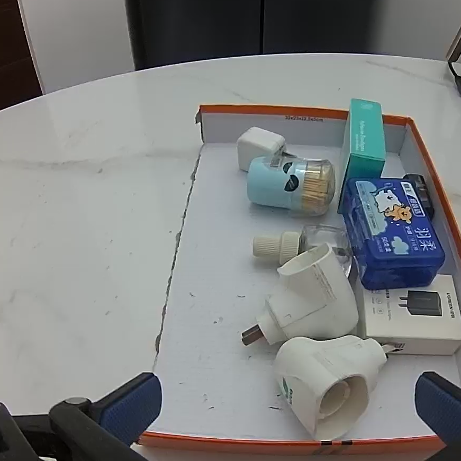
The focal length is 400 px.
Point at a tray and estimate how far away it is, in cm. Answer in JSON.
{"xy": [222, 399], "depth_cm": 25.7}
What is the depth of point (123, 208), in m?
0.355
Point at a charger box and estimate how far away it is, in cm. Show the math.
Pixel: (418, 320)
Opposite edges: (407, 288), (414, 354)
Size in the image = √((414 − 407)² + (354 − 288)²) = 66 px
True size ≈ 4.8 cm
Depth = focal length × true size / size in the image = 400 × 4.8 / 66 = 29.1 cm
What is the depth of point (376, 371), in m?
0.232
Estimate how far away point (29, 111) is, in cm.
47.3
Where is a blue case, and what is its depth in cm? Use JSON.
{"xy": [395, 243], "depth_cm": 26.5}
